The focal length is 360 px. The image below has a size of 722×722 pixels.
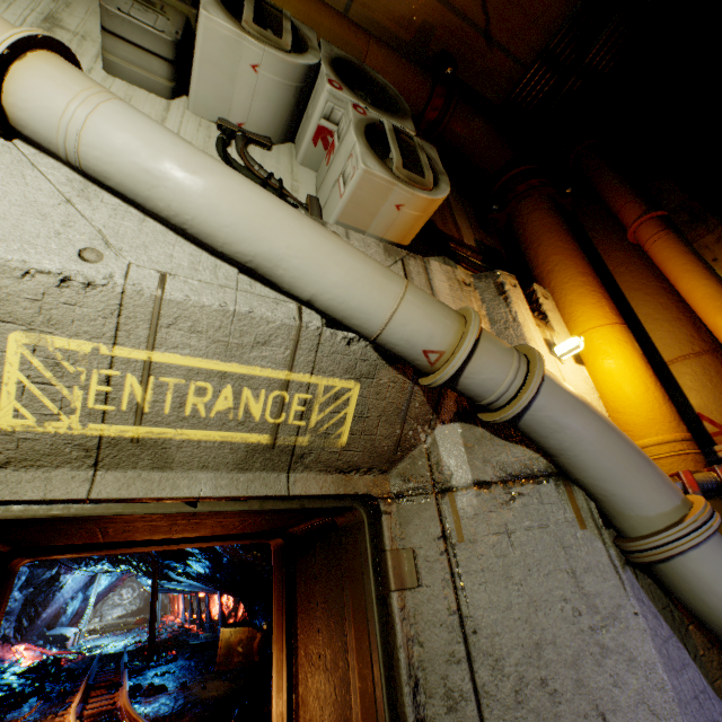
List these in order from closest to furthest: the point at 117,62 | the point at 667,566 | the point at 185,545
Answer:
the point at 667,566
the point at 117,62
the point at 185,545

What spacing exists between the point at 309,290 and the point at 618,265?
11.3ft

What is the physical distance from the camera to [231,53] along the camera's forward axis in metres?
2.37

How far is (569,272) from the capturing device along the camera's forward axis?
3172mm

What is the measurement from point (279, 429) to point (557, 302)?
2.66 meters

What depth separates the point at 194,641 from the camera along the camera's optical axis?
13.8m

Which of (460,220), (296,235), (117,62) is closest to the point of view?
(296,235)

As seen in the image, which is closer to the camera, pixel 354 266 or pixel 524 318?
pixel 354 266

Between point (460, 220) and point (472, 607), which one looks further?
point (460, 220)

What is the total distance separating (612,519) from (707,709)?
2.80 feet

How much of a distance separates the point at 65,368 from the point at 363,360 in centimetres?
130

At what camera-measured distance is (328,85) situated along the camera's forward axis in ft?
8.33

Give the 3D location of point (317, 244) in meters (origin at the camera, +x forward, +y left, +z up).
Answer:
(1.59, 0.19, 0.52)

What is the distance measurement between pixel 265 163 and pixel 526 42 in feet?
12.1

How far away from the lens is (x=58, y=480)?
1.47 metres

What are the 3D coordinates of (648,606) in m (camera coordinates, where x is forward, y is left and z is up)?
(1.80, -1.43, -1.22)

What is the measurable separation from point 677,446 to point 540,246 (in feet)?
6.51

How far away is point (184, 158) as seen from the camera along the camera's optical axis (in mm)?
1486

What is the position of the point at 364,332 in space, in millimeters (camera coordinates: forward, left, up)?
(1736, -19, 138)

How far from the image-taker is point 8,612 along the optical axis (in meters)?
16.2

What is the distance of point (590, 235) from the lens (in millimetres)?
3848

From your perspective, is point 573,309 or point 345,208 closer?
point 345,208

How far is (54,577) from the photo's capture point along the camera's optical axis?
17.8 metres
